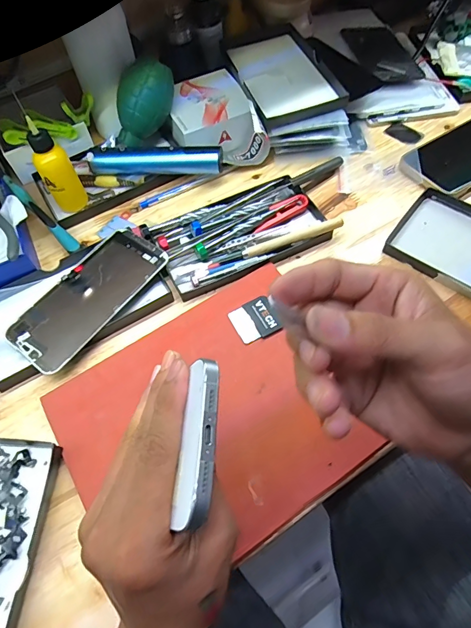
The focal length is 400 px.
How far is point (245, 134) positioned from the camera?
19.32 inches

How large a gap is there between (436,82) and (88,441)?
0.619 meters

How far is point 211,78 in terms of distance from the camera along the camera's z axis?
0.522 metres

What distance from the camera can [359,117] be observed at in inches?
20.34

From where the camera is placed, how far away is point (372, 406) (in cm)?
22.0

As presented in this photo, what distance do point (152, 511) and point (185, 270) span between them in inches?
10.84

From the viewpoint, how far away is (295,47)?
1.751 feet

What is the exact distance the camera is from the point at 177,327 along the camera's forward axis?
14.96 inches

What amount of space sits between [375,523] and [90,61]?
0.587m

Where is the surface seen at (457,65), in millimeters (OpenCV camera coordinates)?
(304, -341, 545)

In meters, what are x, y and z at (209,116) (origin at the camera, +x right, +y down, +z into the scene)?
(-0.032, -0.237, 0.478)

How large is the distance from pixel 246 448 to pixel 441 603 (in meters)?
0.250

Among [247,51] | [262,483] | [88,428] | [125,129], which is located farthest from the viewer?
[247,51]

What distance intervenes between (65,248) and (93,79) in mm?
209

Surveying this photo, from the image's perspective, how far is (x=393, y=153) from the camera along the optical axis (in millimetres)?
488

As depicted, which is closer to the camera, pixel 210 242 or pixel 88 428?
pixel 88 428

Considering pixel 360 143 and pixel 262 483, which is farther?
pixel 360 143

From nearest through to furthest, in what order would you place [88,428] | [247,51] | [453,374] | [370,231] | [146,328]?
[453,374] → [88,428] → [146,328] → [370,231] → [247,51]

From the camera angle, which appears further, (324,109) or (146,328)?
(324,109)

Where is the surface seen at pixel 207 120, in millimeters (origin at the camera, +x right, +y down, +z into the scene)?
(-33, -230, 473)

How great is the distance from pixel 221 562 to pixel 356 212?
367 mm

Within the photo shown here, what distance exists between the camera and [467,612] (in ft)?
1.168

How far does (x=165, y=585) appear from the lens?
175 millimetres
